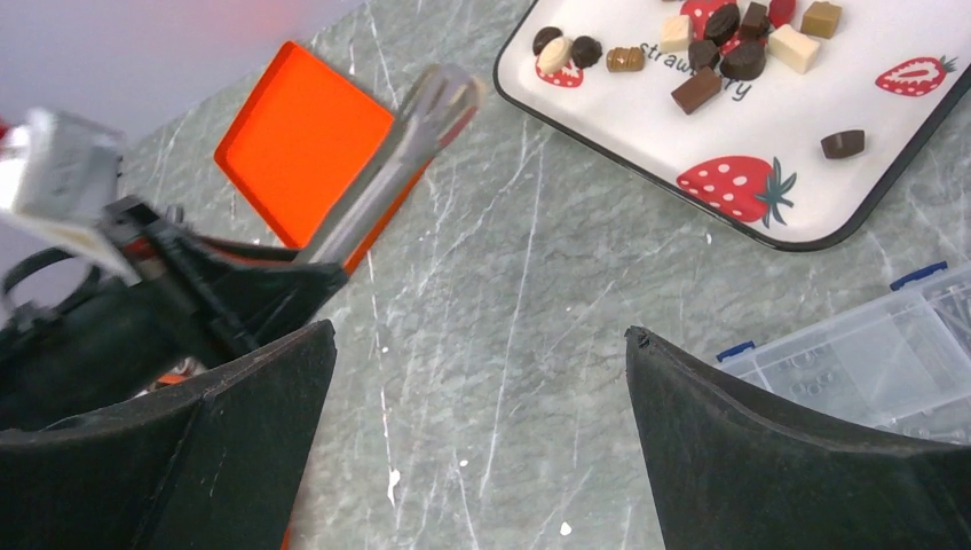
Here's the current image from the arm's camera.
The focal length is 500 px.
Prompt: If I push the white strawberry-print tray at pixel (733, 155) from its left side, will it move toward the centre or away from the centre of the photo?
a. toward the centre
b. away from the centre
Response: b

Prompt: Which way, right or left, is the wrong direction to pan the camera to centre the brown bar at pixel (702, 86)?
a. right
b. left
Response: b

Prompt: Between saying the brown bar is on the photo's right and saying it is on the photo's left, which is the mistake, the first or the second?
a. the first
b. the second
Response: b

